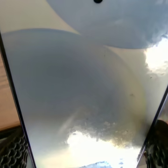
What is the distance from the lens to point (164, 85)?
0.229 feet

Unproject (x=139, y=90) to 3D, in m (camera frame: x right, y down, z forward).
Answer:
(0.026, 0.003, 0.070)

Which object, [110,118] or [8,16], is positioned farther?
[110,118]

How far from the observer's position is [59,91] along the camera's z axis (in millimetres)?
68

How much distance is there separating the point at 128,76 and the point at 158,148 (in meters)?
0.048

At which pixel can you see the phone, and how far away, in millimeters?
[80, 102], 73 millimeters

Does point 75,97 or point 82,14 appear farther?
point 75,97

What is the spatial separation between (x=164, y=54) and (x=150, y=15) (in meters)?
0.017

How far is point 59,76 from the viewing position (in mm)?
64

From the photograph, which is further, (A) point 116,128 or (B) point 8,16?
(A) point 116,128

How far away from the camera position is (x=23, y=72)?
0.062 m

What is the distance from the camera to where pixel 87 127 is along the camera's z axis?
3.22 inches

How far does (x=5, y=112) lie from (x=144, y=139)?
0.842 feet

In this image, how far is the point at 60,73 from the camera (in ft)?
0.209

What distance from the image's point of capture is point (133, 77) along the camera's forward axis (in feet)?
0.217

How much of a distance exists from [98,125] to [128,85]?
0.091 ft

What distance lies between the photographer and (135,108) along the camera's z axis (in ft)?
0.250

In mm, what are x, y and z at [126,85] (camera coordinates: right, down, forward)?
(19, 1, 68)
